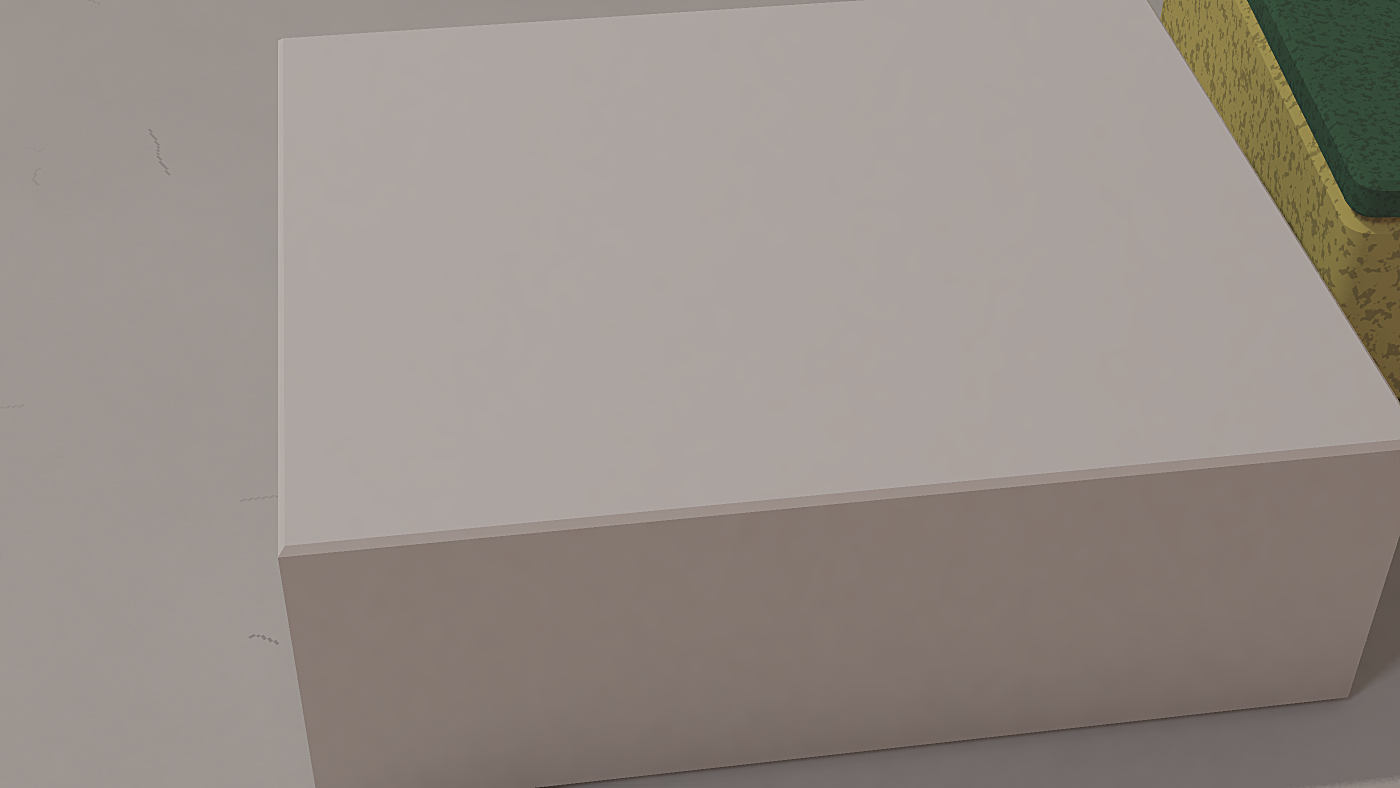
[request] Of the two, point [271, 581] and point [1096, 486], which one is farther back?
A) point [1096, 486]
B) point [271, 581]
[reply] B) point [271, 581]
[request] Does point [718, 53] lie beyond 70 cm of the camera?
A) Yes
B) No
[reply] B) No
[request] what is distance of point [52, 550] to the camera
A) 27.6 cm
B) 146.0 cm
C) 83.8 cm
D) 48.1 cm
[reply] A) 27.6 cm
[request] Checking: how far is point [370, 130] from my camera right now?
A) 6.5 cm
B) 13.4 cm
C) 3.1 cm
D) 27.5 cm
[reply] D) 27.5 cm
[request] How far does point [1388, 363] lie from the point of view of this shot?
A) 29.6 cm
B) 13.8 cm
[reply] A) 29.6 cm
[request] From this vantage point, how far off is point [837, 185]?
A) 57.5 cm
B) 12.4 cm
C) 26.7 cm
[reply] C) 26.7 cm
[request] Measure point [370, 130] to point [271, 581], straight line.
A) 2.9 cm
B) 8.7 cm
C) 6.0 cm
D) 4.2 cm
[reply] C) 6.0 cm
